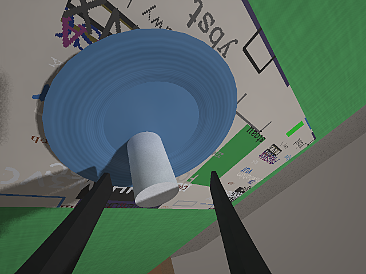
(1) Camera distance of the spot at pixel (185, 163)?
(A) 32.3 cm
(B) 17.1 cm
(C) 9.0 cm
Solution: B
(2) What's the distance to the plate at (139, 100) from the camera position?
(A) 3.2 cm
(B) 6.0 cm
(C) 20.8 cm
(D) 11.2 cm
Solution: D
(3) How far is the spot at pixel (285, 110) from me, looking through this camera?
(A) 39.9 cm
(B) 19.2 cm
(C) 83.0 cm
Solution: B
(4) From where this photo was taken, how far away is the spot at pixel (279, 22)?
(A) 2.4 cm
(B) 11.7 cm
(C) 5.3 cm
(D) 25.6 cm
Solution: B
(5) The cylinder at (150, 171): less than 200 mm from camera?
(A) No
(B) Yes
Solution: B
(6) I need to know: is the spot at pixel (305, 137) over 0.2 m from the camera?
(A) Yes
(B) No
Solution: A
